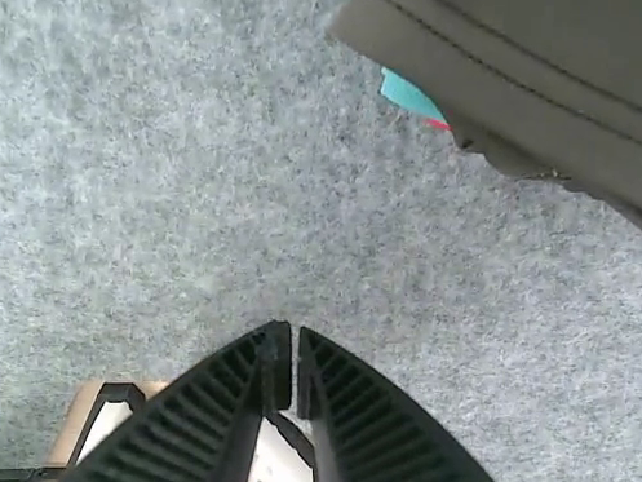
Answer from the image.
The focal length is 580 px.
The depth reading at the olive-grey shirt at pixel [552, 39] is 12.5 centimetres.
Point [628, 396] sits 23.7 centimetres from the camera.
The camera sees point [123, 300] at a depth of 22.9 centimetres.
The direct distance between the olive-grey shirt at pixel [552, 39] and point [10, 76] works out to 16.5 centimetres.
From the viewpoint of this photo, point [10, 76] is 19.2 centimetres away.
